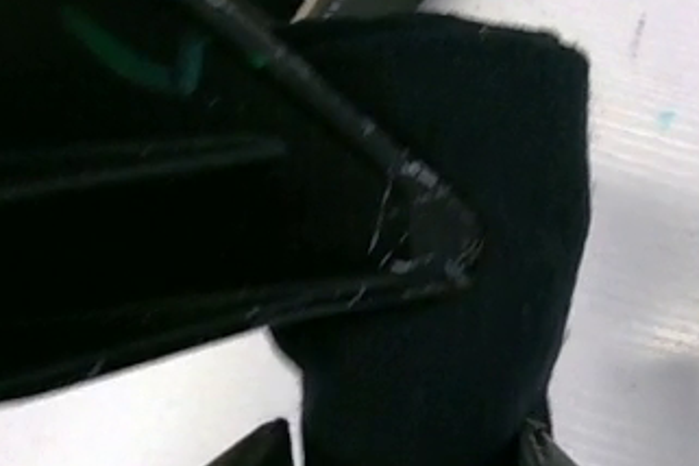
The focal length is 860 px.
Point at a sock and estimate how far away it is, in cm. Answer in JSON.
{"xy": [421, 395], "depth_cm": 13.0}
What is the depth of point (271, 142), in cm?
11.1
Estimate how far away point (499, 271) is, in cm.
12.8
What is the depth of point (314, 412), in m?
0.13
